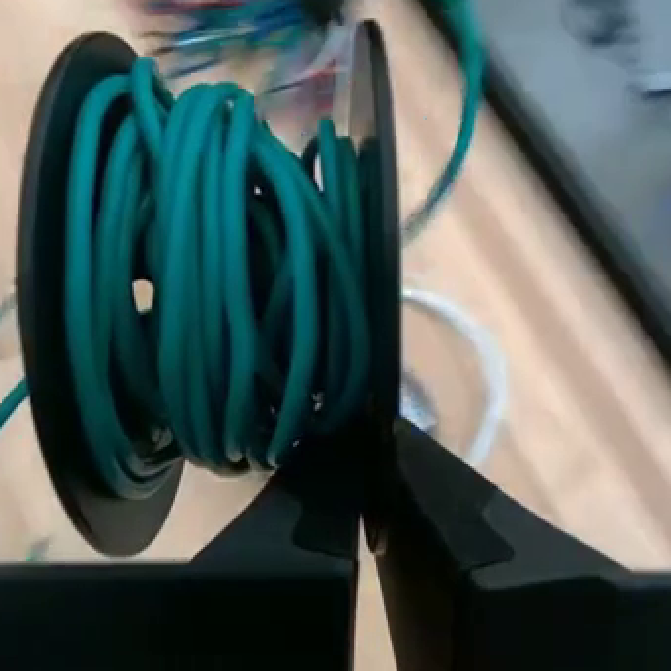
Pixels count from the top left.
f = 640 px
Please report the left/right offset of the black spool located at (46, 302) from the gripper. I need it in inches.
Left: 1.8 inches
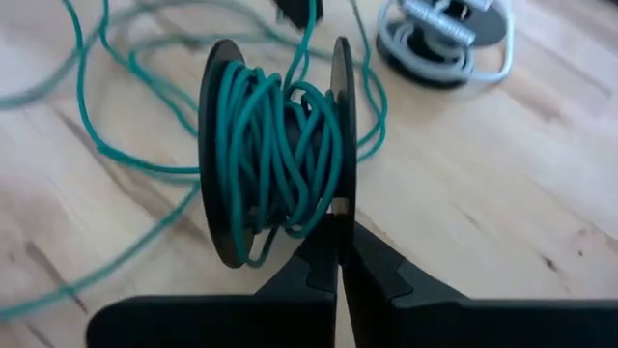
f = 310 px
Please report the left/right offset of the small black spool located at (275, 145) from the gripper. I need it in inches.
Left: 0.8 inches
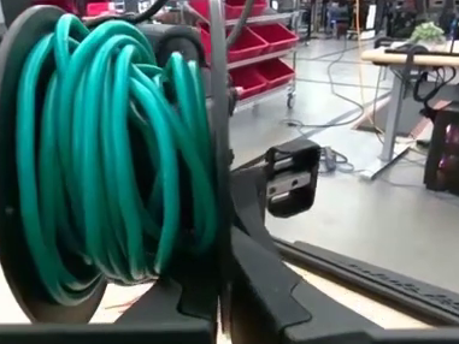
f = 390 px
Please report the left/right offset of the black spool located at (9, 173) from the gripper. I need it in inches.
Left: 1.9 inches
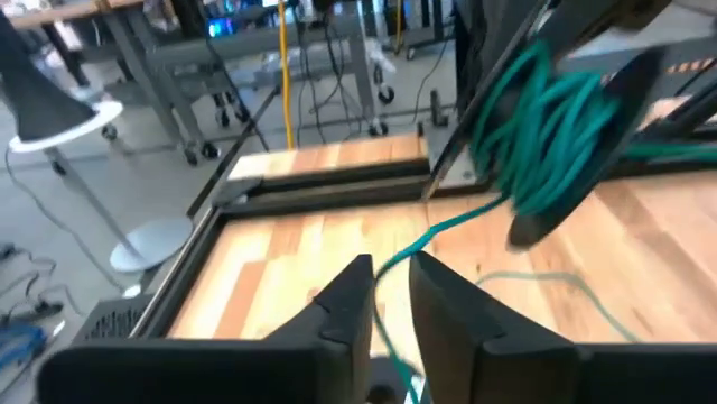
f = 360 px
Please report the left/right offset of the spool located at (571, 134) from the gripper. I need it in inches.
Right: 2.1 inches
